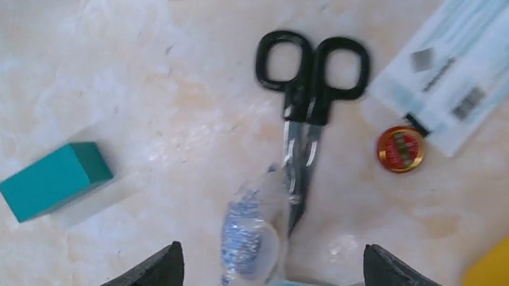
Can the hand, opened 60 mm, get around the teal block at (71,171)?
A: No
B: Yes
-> B
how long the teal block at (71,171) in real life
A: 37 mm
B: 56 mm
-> B
